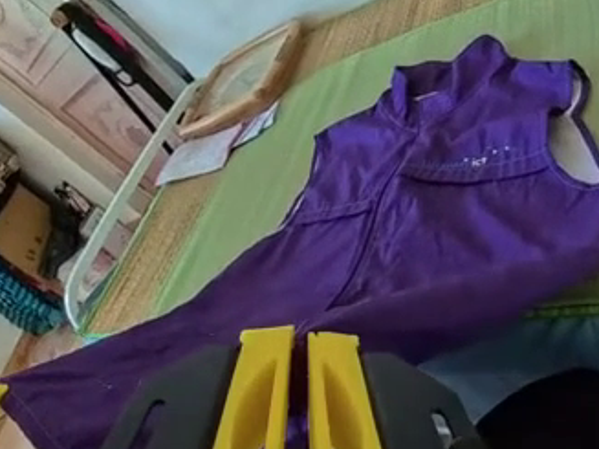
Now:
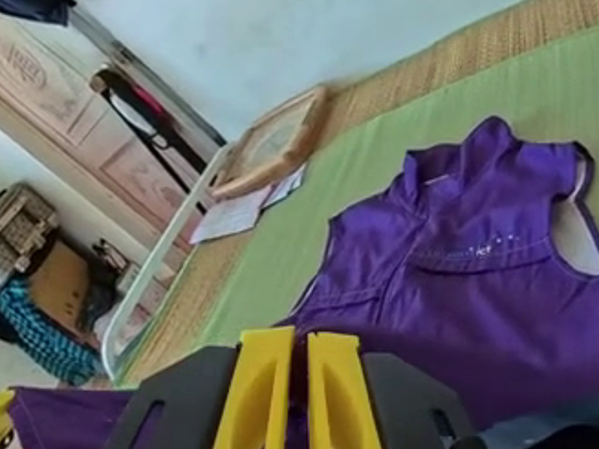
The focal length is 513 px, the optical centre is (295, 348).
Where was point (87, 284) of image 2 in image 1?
[49, 229]
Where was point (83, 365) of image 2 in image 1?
[47, 315]
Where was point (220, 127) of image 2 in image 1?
[188, 62]
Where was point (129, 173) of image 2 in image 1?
[91, 112]
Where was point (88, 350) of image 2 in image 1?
[52, 299]
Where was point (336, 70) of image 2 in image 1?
[312, 4]
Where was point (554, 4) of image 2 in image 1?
out of view
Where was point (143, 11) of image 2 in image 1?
out of view
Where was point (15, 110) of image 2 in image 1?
out of view
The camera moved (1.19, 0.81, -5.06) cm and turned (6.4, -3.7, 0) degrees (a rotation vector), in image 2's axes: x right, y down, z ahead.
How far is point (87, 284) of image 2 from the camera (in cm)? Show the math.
Match in image 1: (49, 229)
Lens distortion: too large to triangulate
Depth by eye ≈ 318.9 cm
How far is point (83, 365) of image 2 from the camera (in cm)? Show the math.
Match in image 1: (47, 315)
Lens distortion: too large to triangulate
Depth by eye ≈ 339.4 cm
